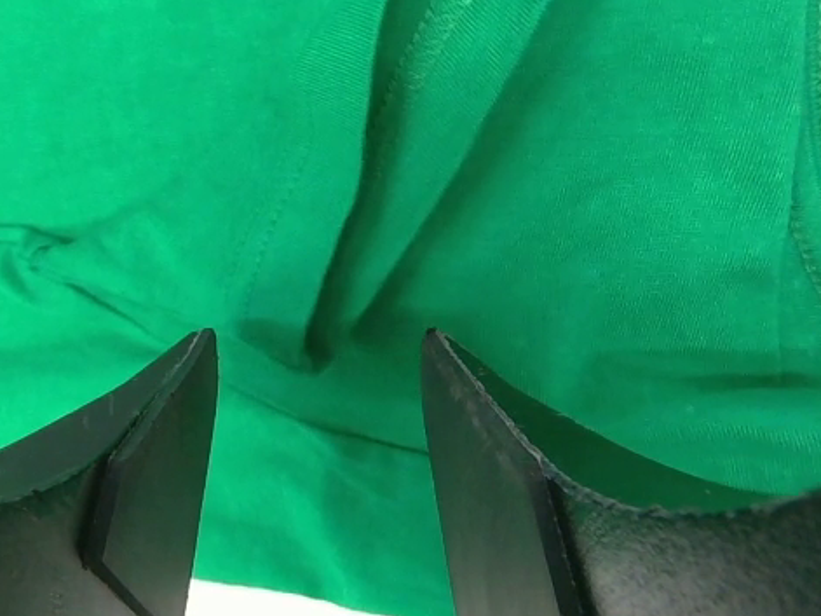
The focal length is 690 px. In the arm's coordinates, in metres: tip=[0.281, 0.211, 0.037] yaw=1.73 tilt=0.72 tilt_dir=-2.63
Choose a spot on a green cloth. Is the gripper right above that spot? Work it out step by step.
Green cloth: at (98, 100)
Spot straight below the gripper: (333, 335)
Error right in the picture ≈ -0.065 m
Error up in the picture ≈ 0.054 m
Picture right, in the arm's axes = (cos(yaw), sin(yaw)) = (cos(1.73), sin(1.73)) = (-0.159, 0.987)
Picture up, in the arm's axes = (-sin(yaw), cos(yaw)) = (-0.987, -0.159)
Move = error right * picture right + error up * picture up = -0.065 * (-0.159, 0.987) + 0.054 * (-0.987, -0.159) = (-0.043, -0.073) m
New position = tip + move = (0.281, 0.211) + (-0.043, -0.073) = (0.238, 0.138) m
Distance to move = sqrt((-0.043)^2 + (-0.073)^2) = 0.085 m
Lined up (within 0.02 m)? 0.085 >= 0.02, so no
